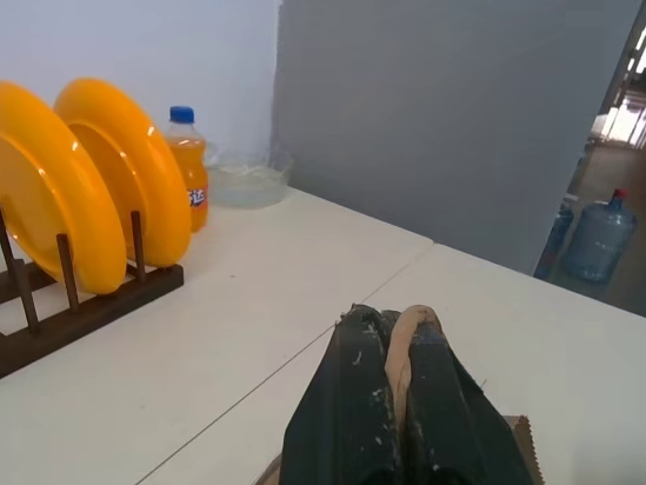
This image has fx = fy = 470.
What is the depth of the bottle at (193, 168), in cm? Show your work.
Physical size: about 14.0 cm
Edge pixels: (176, 106), (206, 214)
Size in the image = sqrt((206 - 176)^2 + (214 - 106)^2) = 112 px
Depth = focal length * physical size / size in the image = 470 * 14.0 / 112 = 58.8 cm
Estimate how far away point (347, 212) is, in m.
0.761
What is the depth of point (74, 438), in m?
0.325
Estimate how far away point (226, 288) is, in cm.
51.4
